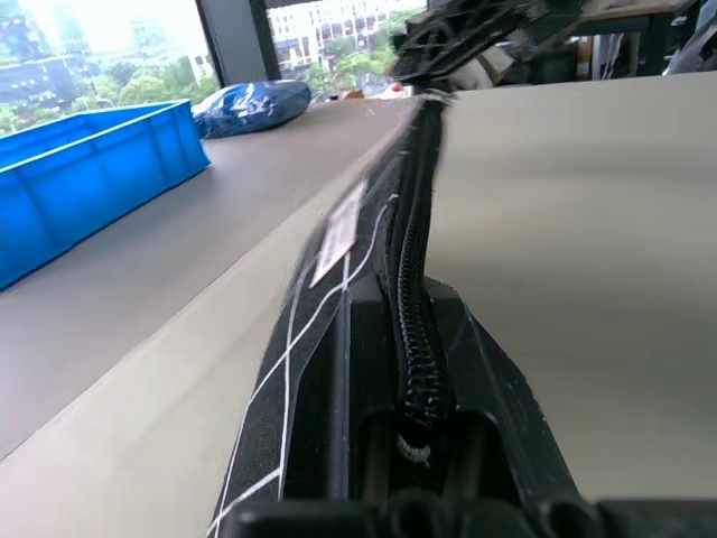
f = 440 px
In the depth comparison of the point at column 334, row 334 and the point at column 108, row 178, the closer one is the point at column 334, row 334.
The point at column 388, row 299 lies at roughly 7.4 centimeters from the camera.
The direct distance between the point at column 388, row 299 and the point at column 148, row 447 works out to 15.1 centimeters.
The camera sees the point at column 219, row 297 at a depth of 26.8 centimeters.
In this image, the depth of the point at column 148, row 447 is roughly 17.7 centimeters.
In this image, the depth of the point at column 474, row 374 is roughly 6.4 centimeters.
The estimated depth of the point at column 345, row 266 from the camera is 11.4 centimeters.
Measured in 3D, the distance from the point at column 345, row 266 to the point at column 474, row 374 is 5.6 centimeters.
